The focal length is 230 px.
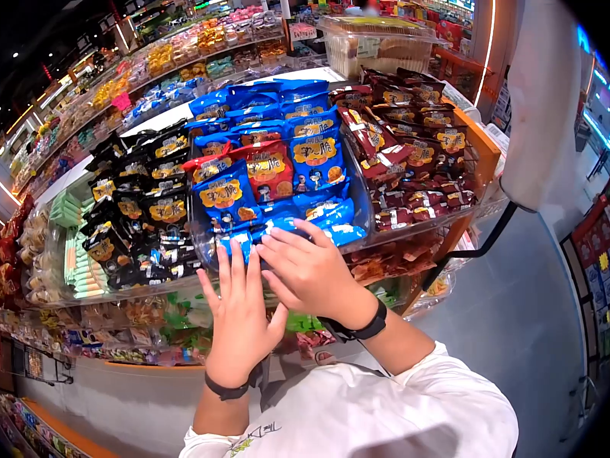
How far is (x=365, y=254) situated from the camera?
54.0 centimetres

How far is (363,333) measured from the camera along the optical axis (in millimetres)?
298

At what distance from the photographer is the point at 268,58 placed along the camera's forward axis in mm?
1695

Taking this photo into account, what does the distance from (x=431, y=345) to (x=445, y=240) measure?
0.31 metres

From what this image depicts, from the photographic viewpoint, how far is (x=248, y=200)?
0.33m

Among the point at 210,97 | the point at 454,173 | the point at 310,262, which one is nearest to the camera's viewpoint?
the point at 310,262

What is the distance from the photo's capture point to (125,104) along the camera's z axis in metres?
1.55

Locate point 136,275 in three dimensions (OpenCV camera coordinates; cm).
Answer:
(-30.9, 8.5, 34.1)

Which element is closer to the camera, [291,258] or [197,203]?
[291,258]

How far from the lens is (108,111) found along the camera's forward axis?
167.2 cm

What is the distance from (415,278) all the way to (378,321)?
0.59 m

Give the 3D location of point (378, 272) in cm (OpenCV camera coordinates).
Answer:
(16.9, 9.8, 51.5)

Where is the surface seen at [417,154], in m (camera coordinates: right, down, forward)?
(0.189, -0.124, 0.345)

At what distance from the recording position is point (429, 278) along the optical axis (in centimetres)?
62.4

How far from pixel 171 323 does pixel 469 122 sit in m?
0.88

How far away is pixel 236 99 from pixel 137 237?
31.1 cm

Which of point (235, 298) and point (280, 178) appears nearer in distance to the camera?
point (235, 298)

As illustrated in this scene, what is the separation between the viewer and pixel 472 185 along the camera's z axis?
36.5 cm

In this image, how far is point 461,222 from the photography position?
0.46 metres

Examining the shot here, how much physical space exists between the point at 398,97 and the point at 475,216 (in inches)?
13.30

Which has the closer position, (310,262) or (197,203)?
(310,262)

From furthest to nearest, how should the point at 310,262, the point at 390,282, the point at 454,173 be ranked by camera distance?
the point at 390,282 > the point at 454,173 > the point at 310,262

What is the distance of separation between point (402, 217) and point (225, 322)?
1.010 feet
